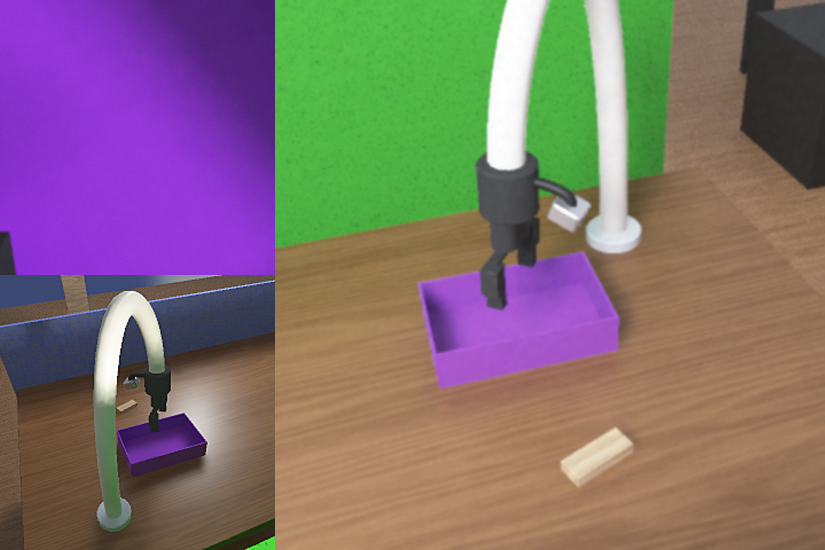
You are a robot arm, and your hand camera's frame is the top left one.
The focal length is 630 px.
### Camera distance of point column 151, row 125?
232 millimeters

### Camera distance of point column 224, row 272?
253 millimeters

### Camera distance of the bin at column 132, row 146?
236 millimeters

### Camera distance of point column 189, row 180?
239 millimeters

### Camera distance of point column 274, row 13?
214 millimeters

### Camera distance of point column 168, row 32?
219 millimeters

